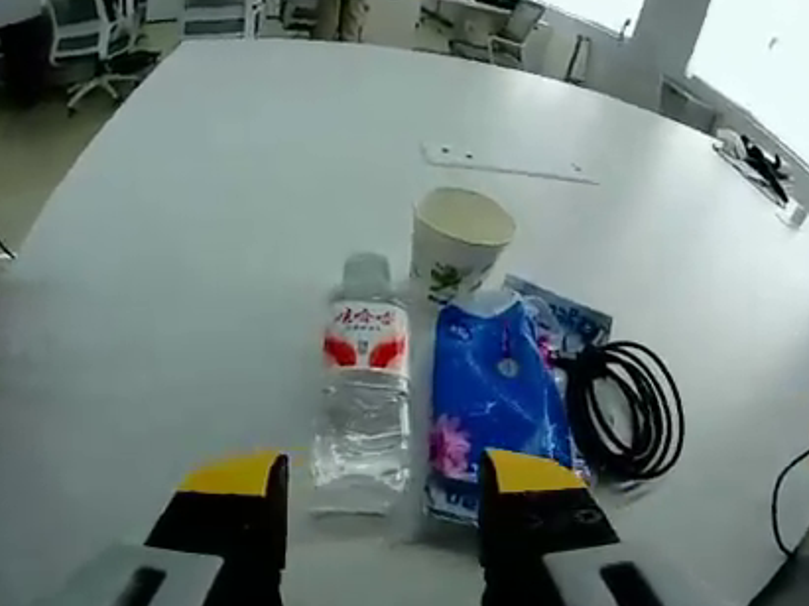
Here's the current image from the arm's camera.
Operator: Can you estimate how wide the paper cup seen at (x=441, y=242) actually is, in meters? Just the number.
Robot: 0.062
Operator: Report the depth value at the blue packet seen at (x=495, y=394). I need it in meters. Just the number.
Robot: 0.236
